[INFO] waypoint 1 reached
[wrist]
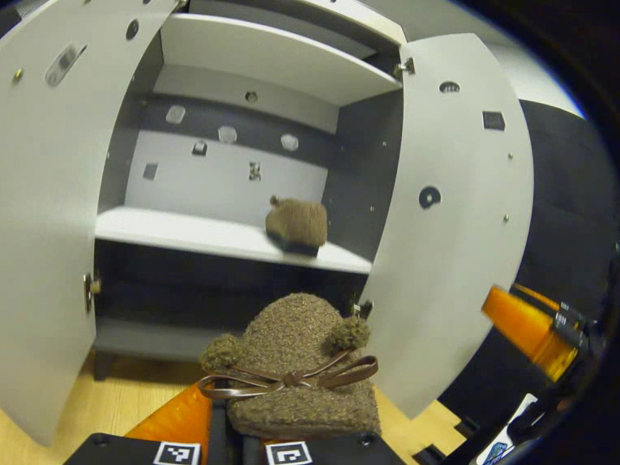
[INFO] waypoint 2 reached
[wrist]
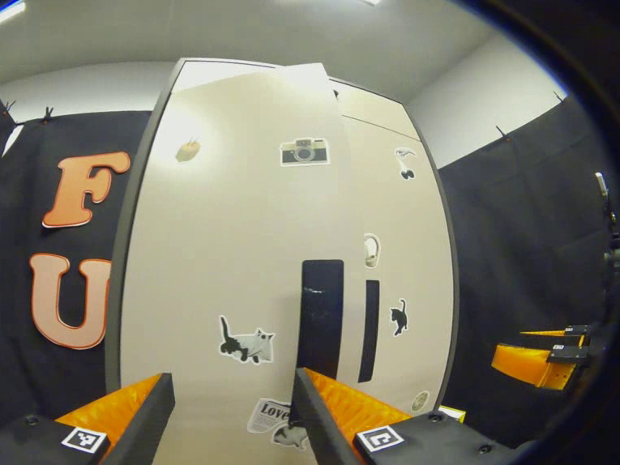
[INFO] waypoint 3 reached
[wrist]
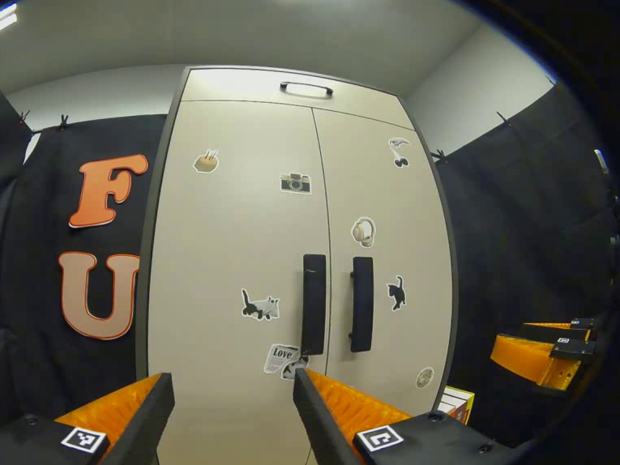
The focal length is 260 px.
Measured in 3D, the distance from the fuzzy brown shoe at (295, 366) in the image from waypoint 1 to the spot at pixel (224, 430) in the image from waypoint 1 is 51 millimetres.
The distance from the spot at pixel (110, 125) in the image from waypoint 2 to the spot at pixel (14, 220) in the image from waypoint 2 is 554 millimetres.
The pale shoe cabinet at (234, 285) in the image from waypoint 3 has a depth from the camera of 322 millimetres.
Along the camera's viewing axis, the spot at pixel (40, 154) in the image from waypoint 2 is 518 millimetres out.
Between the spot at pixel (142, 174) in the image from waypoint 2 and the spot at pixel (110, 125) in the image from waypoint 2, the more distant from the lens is the spot at pixel (110, 125) in the image from waypoint 2.
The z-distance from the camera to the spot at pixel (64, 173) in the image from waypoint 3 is 630 millimetres.
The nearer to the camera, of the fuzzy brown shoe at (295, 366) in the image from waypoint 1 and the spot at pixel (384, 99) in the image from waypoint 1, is the fuzzy brown shoe at (295, 366) in the image from waypoint 1.
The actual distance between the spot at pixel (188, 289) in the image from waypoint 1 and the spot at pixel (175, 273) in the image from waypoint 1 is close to 61 millimetres.
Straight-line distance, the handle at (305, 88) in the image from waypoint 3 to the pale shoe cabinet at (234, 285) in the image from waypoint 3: 479 millimetres.
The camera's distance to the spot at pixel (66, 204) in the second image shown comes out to 547 millimetres.
